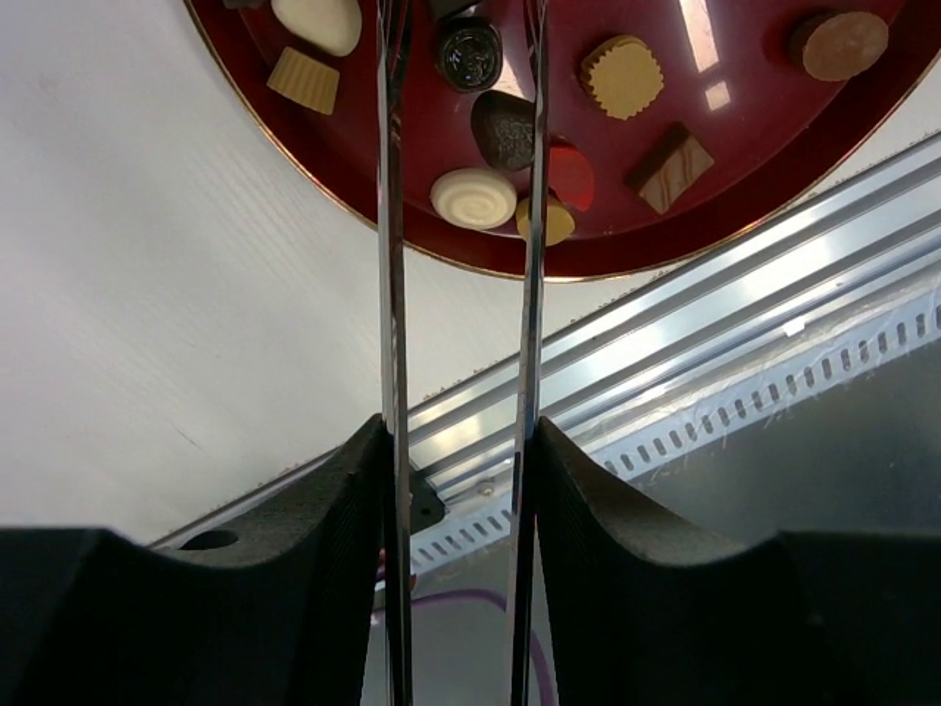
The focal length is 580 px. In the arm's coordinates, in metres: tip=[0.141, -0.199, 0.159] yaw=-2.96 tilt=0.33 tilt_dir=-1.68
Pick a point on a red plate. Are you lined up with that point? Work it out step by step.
Red plate: at (775, 128)
Spot straight below the gripper: (433, 245)
Offset right in the image ≈ 0.158 m
Offset up in the image ≈ 0.045 m
Image right, in the arm's axes = (cos(yaw), sin(yaw)) = (cos(-2.96), sin(-2.96)) = (-0.984, -0.181)
Image up, in the arm's axes = (-sin(yaw), cos(yaw)) = (0.181, -0.984)
Move = offset right × image right + offset up × image up = 0.158 × (-0.984, -0.181) + 0.045 × (0.181, -0.984) = (-0.147, -0.073) m
Target = tip + move = (0.141, -0.199) + (-0.147, -0.073) = (-0.006, -0.272) m
Distance to move = √((-0.147)² + (-0.073)²) = 0.164 m
Lined up (within 0.02 m)? 0.164 ≥ 0.02, so no
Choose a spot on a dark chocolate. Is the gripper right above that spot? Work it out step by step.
Dark chocolate: at (468, 43)
Spot straight below the gripper: (433, 245)
Offset right in the image ≈ 0.016 m
Offset up in the image ≈ 0.079 m
Image right, in the arm's axes = (cos(yaw), sin(yaw)) = (cos(-2.96), sin(-2.96)) = (-0.984, -0.181)
Image up, in the arm's axes = (-sin(yaw), cos(yaw)) = (0.181, -0.984)
Move = offset right × image right + offset up × image up = 0.016 × (-0.984, -0.181) + 0.079 × (0.181, -0.984) = (-0.001, -0.081) m
Target = tip + move = (0.141, -0.199) + (-0.001, -0.081) = (0.140, -0.280) m
Distance to move = √((-0.001)² + (-0.081)²) = 0.081 m
Lined up (within 0.02 m)? 0.081 ≥ 0.02, so no
